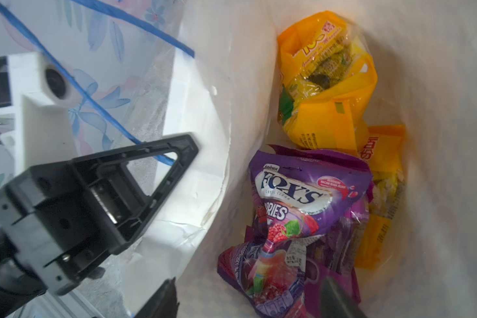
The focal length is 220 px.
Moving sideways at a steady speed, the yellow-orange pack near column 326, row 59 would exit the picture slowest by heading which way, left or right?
Left
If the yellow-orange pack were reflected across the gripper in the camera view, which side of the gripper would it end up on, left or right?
Left
